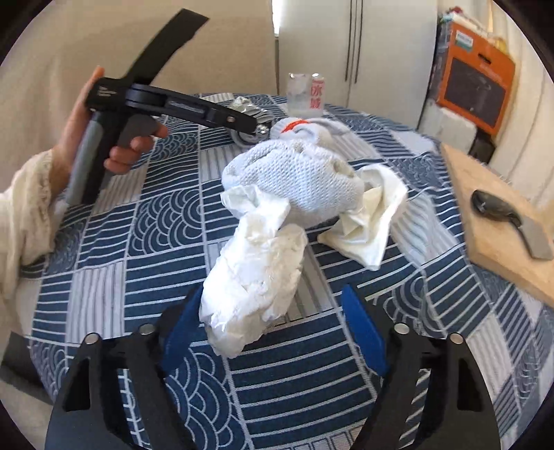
Which of the two, the spot at 253,327 or the spot at 336,309, is further from the camera?
Answer: The spot at 336,309.
The spot at 316,157 closer than 6 cm to the lens?
Answer: No.
How far from the spot at 253,327 is the spot at 335,383?
Answer: 6.1 cm.
Tell me which of the spot at 337,338 and the spot at 137,335 sits nearer to the lens.
Answer: The spot at 137,335.
Depth-wise, which is further back, the spot at 335,383 or the spot at 363,76?
Answer: The spot at 363,76.
Calculate the distance from the spot at 363,76 to the spot at 337,338.
Answer: 143.9 cm.
